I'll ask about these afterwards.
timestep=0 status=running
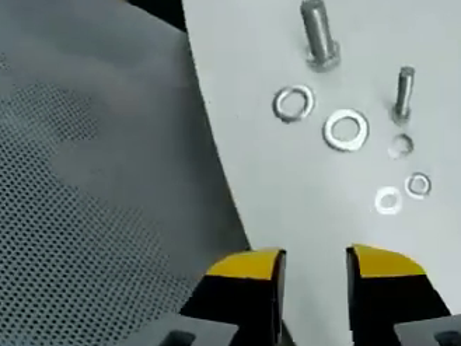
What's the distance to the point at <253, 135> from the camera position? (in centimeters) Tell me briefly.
25.1 centimeters or so.

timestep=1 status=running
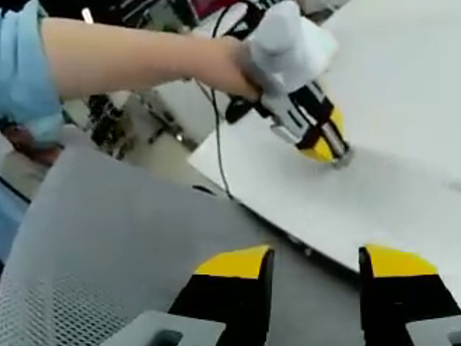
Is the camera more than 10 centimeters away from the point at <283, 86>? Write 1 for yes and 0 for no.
1

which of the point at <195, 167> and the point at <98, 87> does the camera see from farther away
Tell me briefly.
Probably the point at <195, 167>.

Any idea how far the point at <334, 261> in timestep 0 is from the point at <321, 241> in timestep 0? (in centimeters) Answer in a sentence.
They're about 1.7 centimeters apart.

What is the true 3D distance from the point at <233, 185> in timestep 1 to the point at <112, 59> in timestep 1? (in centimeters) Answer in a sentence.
I get 30.6 centimeters.

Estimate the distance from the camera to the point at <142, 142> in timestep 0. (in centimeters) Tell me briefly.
Maybe 25.3 centimeters.

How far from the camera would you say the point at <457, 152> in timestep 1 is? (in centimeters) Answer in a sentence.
The depth is 25.4 centimeters.

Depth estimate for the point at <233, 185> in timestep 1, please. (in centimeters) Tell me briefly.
Close to 51.2 centimeters.

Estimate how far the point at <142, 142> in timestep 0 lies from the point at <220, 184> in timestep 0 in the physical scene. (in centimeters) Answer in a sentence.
It's about 8.3 centimeters.

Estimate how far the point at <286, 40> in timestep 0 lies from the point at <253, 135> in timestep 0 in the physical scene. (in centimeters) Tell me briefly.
Close to 10.8 centimeters.

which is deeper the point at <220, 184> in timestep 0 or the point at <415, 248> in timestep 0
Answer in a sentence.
My answer is the point at <220, 184> in timestep 0.

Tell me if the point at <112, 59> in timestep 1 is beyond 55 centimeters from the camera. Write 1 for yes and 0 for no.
0

